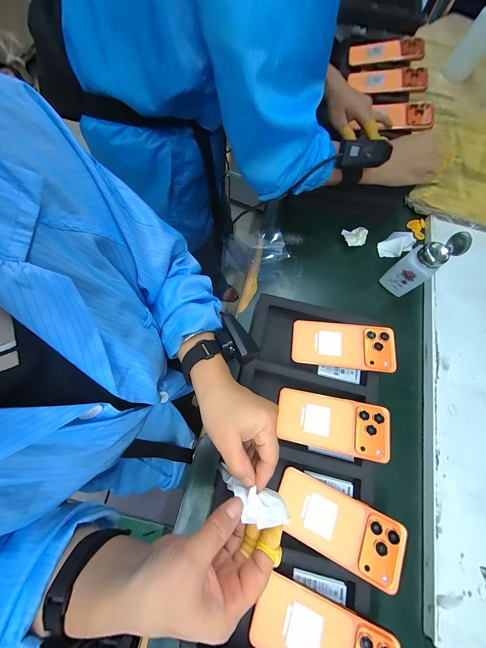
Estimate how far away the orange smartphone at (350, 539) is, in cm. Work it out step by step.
Edge pixels: (278, 491), (403, 563)
Actual span across the line of sight ≈ 19.2 cm
Span in the image = √((403 - 278)² + (563 - 491)²) = 144 px
Focal length ≈ 220 px
Depth = focal length · actual span / span in the image = 220 · 19.2 / 144 = 29.3 cm
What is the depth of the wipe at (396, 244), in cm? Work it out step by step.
Edge pixels: (378, 255), (413, 234)
Actual span across the line of sight ≈ 8.5 cm
Span in the image = √((413 - 378)² + (255 - 234)²) = 41 px
Depth = focal length · actual span / span in the image = 220 · 8.5 / 41 = 45.6 cm
